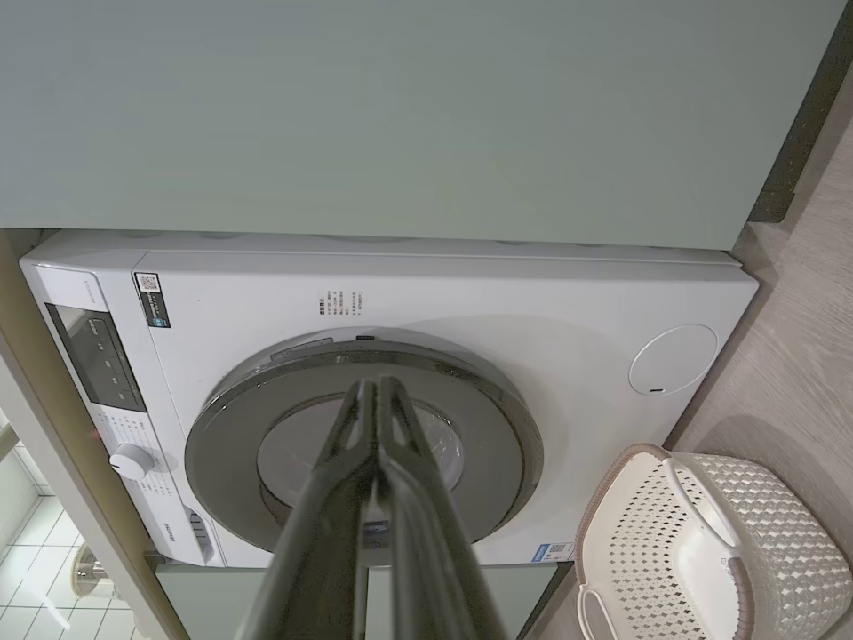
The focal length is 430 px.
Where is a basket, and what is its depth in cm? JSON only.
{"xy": [712, 563], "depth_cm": 56.0}
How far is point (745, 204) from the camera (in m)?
0.425
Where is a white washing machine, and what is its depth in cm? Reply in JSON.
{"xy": [549, 343], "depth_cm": 50.4}
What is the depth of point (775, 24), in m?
0.339
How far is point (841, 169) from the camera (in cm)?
41.1
